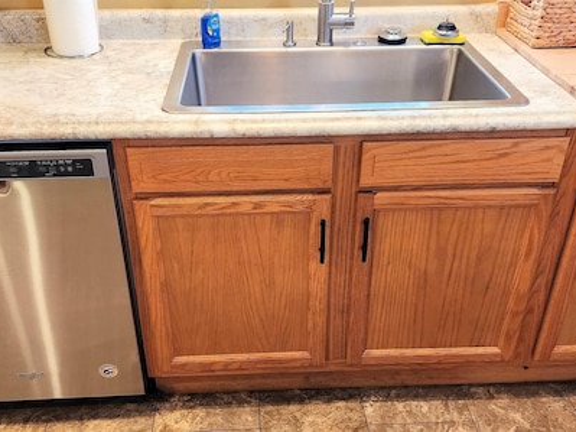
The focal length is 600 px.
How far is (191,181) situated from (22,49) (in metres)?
0.75

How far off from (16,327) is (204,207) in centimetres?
58

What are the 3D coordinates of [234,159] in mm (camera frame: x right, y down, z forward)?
(-114, -120, 1272)

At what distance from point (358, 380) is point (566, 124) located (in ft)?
2.98

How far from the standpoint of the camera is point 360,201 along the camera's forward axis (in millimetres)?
1360

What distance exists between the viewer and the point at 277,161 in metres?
1.28

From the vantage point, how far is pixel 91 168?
1236 mm

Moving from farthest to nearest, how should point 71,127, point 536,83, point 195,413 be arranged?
point 195,413 → point 536,83 → point 71,127

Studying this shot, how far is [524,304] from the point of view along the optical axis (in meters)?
1.56

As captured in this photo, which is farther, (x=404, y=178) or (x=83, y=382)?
(x=83, y=382)

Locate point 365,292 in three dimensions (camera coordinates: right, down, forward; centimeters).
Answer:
(20, 19, 151)

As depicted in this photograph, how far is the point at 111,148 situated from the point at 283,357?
726 millimetres

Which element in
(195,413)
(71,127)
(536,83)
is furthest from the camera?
(195,413)

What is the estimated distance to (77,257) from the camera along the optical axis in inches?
53.6

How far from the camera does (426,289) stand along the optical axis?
4.96 feet

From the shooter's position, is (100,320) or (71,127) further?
(100,320)

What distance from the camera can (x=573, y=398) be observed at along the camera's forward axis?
1761 millimetres

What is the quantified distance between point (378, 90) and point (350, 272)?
581 millimetres

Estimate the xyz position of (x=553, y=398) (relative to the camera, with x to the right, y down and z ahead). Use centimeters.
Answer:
(77, 53, 176)

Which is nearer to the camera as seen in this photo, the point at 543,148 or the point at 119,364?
the point at 543,148

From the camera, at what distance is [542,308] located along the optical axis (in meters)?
1.58

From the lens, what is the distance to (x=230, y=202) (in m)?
1.33

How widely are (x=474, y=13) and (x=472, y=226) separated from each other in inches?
27.7
